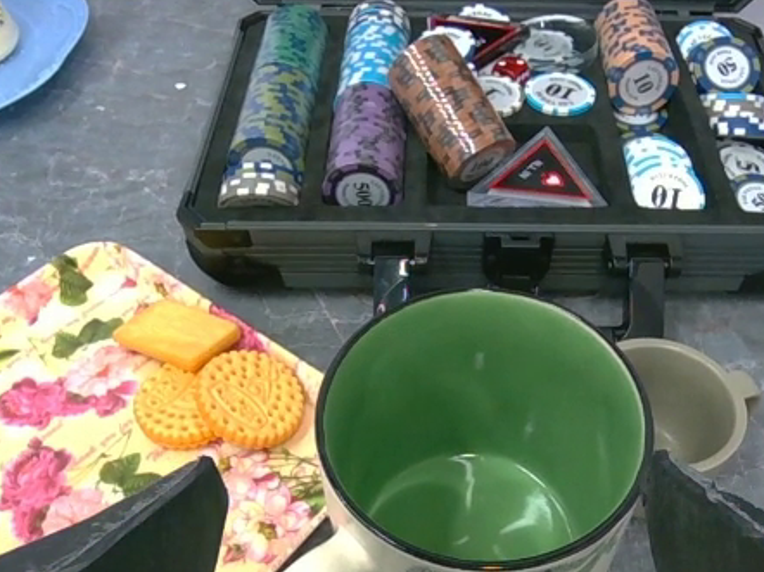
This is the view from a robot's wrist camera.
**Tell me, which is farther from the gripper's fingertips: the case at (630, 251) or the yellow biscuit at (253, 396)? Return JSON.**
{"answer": "case"}

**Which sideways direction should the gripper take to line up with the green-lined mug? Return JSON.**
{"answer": "right"}

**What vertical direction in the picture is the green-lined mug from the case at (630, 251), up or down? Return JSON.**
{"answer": "down"}

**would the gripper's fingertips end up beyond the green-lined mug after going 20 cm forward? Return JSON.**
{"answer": true}

